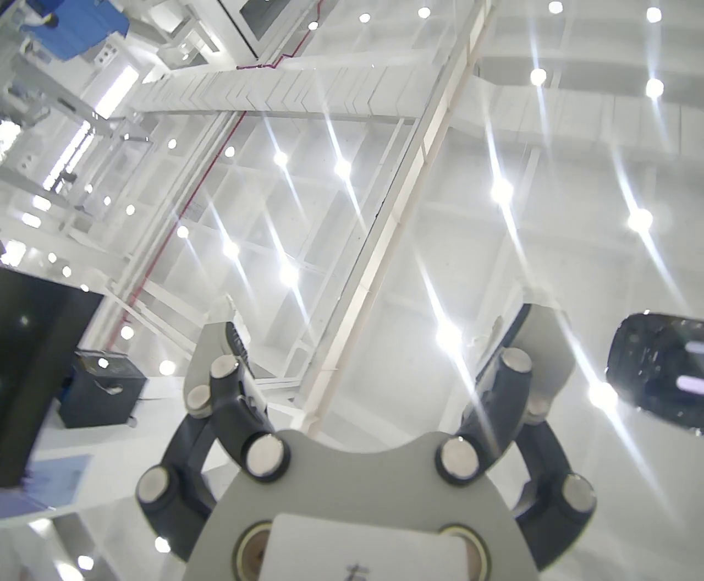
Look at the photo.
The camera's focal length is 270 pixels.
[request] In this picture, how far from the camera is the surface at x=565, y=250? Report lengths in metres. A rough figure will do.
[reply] 2.8 m
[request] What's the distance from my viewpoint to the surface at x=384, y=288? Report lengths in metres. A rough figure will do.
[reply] 3.3 m
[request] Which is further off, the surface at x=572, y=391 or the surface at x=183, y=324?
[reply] The surface at x=183, y=324
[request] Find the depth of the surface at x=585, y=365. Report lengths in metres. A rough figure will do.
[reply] 2.3 m
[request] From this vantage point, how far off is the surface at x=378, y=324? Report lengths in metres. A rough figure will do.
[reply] 3.2 m
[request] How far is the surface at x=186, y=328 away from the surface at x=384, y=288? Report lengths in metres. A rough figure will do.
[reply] 3.0 m
